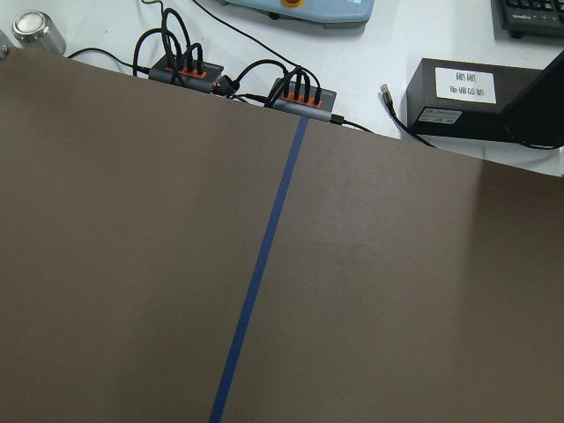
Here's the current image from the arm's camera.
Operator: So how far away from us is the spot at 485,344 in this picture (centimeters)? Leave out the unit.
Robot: 40.1
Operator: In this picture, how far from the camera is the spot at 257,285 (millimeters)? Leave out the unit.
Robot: 414
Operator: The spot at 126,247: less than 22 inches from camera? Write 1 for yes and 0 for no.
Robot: 1
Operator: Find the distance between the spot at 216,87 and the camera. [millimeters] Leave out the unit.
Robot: 586
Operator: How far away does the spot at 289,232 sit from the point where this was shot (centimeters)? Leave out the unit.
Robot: 43.4
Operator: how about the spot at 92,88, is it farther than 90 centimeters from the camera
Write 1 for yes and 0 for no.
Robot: 0
